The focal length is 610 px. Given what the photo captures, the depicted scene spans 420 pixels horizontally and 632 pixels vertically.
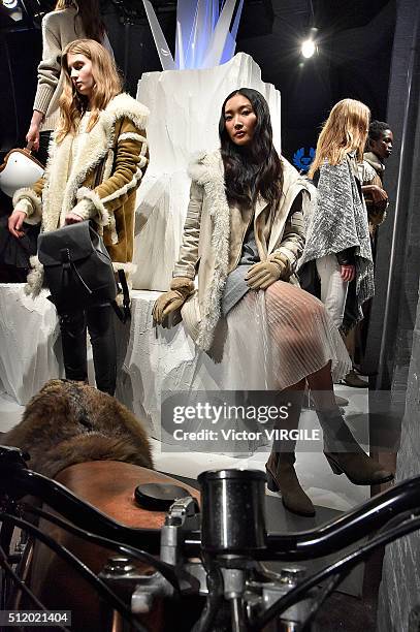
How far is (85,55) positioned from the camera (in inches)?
61.1

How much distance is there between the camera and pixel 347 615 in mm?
1173

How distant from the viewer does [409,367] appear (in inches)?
49.2

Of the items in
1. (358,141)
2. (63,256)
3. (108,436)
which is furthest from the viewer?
(63,256)

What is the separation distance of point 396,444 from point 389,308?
0.28 meters

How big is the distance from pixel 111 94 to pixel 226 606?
1.40m

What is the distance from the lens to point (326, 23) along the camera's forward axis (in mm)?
1278

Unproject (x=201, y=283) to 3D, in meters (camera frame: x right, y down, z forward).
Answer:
(-0.02, -0.07, 1.39)

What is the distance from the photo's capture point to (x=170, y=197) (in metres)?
1.53

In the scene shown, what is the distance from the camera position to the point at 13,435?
3.83 feet

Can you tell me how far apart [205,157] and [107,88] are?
0.36 m

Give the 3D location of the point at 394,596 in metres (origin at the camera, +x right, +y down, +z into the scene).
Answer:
(0.33, 0.50, 1.10)

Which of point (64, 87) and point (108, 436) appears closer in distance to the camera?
point (108, 436)

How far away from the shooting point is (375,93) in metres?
1.24

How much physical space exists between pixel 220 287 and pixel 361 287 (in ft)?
1.00

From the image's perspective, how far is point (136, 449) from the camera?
109 cm

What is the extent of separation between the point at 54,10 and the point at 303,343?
3.45ft

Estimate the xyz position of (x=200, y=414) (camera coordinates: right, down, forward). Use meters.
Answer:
(-0.02, 0.21, 1.33)

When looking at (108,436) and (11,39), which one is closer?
(108,436)

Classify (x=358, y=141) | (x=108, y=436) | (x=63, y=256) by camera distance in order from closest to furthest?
(x=108, y=436)
(x=358, y=141)
(x=63, y=256)

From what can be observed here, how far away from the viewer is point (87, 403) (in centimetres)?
115

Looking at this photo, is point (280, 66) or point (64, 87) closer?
point (280, 66)

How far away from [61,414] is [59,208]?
0.68 meters
